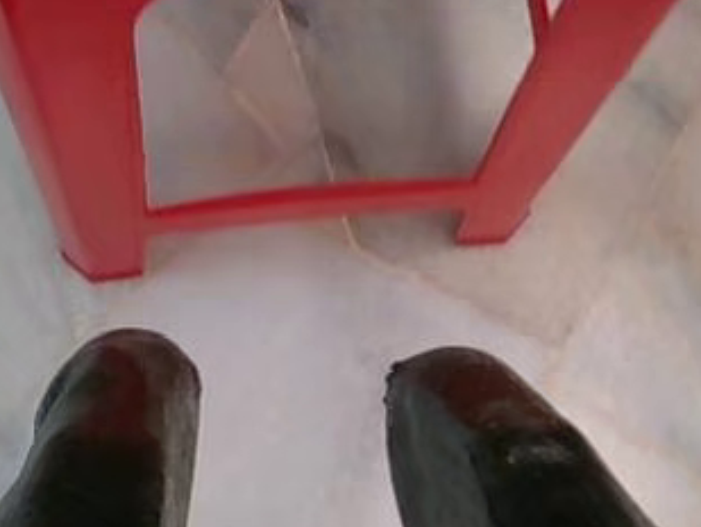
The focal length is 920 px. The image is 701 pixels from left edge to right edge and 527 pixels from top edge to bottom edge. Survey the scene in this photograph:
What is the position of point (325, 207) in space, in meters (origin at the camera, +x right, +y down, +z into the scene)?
(-0.019, -0.037, 0.629)

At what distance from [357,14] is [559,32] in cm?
32.2

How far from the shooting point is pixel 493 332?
2.256ft

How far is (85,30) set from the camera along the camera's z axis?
0.34 m

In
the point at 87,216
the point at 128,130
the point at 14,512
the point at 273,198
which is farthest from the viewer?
the point at 273,198

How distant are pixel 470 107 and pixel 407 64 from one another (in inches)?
2.29

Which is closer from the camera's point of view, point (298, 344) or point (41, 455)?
point (41, 455)

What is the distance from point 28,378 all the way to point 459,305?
320 millimetres

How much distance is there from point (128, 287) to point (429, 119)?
0.850ft

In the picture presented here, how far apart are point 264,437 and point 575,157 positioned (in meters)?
0.31

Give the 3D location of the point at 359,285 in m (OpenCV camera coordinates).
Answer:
(0.005, 0.016, 0.682)

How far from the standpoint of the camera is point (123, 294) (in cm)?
65.9

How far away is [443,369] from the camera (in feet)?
0.30

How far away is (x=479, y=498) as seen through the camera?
0.237ft

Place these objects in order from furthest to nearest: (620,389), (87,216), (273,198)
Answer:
(620,389)
(273,198)
(87,216)

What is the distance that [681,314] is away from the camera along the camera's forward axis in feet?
2.32

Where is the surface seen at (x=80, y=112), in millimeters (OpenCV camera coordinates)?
(-123, -68, 408)

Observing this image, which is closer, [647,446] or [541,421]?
[541,421]

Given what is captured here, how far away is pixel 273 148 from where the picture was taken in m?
0.69

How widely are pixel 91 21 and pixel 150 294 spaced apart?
344 millimetres

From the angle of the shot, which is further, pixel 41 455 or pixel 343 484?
pixel 343 484

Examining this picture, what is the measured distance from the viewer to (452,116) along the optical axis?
0.71m

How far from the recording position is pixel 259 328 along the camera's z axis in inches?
26.25
